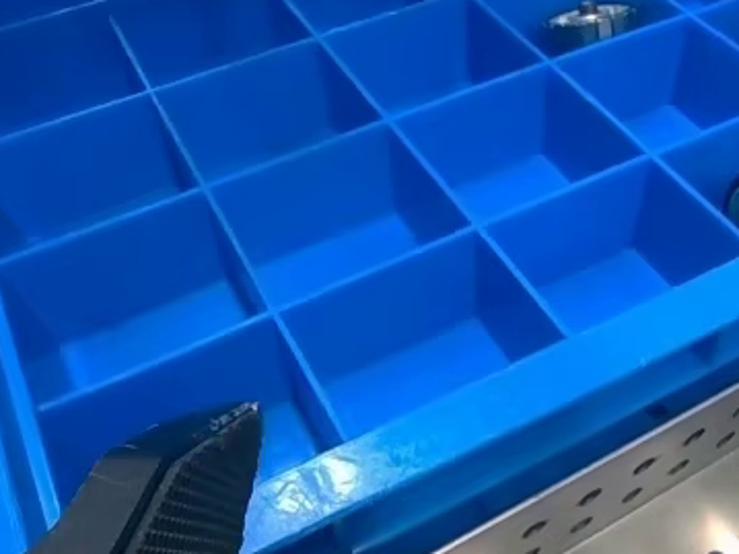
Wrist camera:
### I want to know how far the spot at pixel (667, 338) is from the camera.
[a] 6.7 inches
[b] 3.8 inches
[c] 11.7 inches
a

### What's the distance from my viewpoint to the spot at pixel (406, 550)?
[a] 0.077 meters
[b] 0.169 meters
b

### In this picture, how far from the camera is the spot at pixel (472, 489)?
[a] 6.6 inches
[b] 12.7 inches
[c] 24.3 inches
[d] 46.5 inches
a

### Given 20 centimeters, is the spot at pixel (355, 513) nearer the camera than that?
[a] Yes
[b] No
a

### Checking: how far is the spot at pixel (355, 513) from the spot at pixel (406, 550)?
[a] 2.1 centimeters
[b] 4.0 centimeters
a

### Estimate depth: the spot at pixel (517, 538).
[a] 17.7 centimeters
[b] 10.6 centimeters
a

